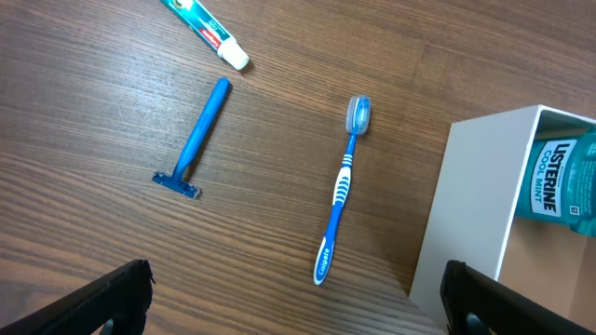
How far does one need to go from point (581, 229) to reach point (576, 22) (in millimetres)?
256

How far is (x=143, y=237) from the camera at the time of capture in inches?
11.03

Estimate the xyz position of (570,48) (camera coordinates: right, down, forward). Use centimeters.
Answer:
(29.2, -12.8, 32.1)

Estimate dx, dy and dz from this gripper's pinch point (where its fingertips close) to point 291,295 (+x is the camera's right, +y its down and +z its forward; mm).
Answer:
(-5, 90, 199)

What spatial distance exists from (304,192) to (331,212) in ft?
0.110

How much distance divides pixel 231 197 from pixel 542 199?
0.251m

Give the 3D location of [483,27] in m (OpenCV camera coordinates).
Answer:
(0.193, -0.147, 0.311)

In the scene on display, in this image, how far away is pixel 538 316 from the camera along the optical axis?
0.060 metres

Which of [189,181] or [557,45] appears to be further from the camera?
[557,45]

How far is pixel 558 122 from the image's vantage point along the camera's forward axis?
0.722 feet

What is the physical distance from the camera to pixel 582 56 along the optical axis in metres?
0.322

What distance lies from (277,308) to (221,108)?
0.200 m

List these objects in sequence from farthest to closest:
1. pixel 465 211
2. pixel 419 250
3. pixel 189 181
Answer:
pixel 419 250 → pixel 189 181 → pixel 465 211

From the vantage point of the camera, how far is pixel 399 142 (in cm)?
30.3

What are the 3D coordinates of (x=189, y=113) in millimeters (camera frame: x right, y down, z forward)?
(-102, -51, 284)

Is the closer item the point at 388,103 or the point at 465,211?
the point at 465,211

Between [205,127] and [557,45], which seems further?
[557,45]

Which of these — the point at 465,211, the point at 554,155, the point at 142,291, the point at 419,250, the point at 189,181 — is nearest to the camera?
the point at 142,291

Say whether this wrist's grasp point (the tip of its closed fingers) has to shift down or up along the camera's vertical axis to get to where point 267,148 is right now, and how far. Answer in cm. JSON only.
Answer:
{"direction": "up", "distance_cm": 5.3}

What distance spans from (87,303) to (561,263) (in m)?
0.420

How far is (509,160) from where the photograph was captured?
0.708 feet

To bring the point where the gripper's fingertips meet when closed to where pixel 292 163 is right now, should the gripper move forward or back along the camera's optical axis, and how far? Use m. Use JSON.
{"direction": "forward", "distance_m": 0.198}

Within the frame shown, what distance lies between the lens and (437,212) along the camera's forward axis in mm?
292

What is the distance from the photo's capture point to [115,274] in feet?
0.264

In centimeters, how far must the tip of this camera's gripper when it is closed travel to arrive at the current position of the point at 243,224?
20.1

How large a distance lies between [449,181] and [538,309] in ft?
0.791

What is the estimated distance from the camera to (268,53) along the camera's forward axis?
11.43 inches
